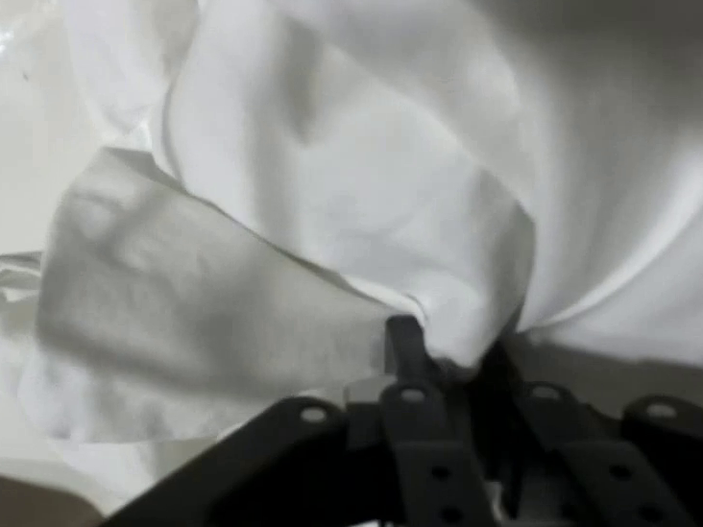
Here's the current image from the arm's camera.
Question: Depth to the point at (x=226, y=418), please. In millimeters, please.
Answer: 165 mm

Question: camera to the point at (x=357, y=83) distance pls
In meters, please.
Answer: 0.143 m

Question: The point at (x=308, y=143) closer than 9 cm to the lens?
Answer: No

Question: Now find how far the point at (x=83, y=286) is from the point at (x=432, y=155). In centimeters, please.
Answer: 8.8 cm

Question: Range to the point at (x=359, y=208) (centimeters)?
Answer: 15.0 cm

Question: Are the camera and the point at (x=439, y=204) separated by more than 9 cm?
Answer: Yes

